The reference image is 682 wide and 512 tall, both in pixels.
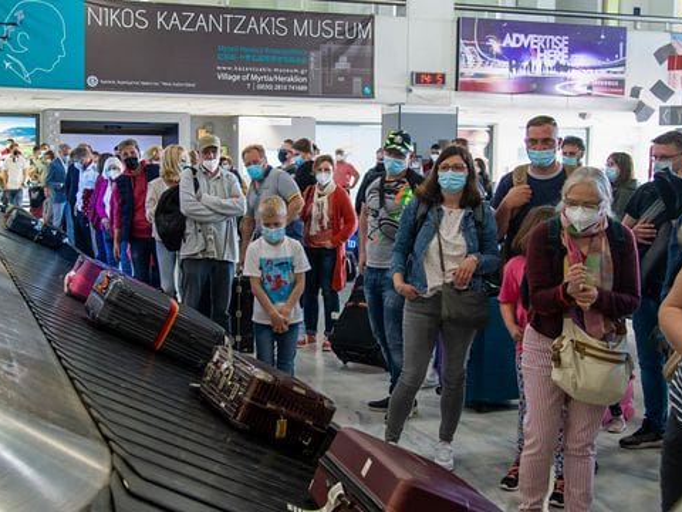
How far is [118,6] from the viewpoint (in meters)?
13.4

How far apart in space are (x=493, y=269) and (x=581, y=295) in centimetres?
109

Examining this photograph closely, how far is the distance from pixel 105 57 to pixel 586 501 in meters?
11.7

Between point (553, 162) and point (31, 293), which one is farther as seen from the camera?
point (31, 293)

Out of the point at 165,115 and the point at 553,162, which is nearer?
the point at 553,162

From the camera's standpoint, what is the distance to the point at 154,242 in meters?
8.70

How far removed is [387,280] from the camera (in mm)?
5571

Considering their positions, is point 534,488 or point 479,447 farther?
point 479,447

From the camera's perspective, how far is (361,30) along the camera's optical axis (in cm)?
1445

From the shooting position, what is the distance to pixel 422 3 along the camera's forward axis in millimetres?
14889

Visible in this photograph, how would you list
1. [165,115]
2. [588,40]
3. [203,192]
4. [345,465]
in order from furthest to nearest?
[165,115] > [588,40] > [203,192] > [345,465]

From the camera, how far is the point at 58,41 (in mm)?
13144

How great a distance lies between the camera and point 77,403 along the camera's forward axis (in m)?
2.83

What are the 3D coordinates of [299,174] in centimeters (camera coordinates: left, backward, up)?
(40, -841, 77)

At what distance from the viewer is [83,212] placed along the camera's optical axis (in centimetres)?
1275

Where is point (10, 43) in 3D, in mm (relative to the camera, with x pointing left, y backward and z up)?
(4718, -12898, 3038)

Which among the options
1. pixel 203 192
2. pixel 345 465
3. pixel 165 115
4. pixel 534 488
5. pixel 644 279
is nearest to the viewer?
pixel 345 465

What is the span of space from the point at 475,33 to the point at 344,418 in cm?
1098

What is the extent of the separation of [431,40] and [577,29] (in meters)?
2.71

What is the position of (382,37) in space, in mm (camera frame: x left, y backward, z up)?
(-698, -14694, 3624)

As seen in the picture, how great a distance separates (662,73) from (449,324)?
13.8 metres

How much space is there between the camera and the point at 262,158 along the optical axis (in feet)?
23.2

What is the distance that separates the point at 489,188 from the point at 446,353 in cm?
498
